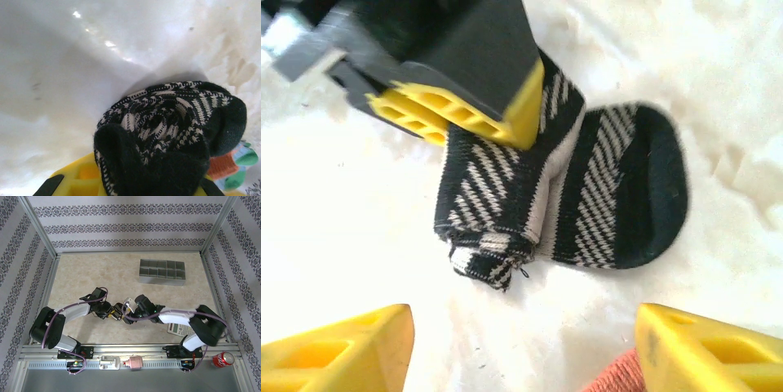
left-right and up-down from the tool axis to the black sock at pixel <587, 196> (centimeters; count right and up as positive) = 3, 1
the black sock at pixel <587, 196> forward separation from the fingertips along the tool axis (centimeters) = 7
